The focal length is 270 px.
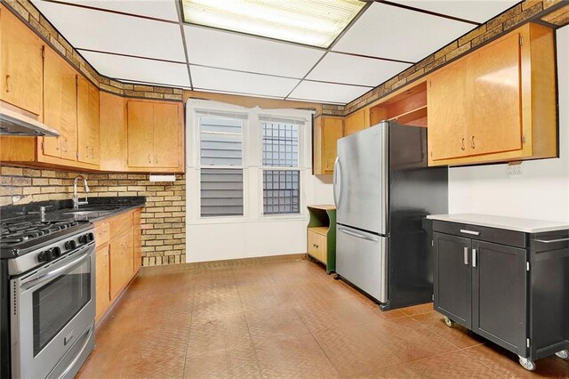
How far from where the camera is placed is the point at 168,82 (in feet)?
11.5

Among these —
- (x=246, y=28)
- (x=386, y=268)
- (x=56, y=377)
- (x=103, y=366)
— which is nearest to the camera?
(x=56, y=377)

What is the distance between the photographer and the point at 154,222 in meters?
3.91

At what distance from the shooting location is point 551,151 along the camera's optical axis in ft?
6.73

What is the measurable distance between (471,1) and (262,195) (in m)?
3.33

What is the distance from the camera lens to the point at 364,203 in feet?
9.86

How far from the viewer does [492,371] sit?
1793 mm

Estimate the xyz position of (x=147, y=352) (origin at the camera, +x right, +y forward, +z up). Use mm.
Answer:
(-1034, 2041, -1229)

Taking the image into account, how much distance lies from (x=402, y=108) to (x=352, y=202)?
152 cm

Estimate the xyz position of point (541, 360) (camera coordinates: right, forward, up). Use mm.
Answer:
(1808, 1904, -1203)

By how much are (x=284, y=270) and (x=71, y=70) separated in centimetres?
340

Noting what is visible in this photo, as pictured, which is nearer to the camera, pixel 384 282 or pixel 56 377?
pixel 56 377

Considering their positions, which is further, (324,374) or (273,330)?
(273,330)

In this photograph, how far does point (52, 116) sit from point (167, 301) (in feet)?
6.75

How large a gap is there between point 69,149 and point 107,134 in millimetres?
881

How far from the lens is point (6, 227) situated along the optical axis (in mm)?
1733

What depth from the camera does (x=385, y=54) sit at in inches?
108

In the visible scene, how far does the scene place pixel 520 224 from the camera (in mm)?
1922

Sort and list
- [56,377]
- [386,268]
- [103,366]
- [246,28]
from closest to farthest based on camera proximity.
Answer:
[56,377]
[103,366]
[246,28]
[386,268]

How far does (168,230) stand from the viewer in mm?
3953

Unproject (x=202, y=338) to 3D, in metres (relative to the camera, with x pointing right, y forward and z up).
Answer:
(-0.68, 2.22, -1.22)

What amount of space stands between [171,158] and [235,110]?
47.6 inches

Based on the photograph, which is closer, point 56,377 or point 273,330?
point 56,377
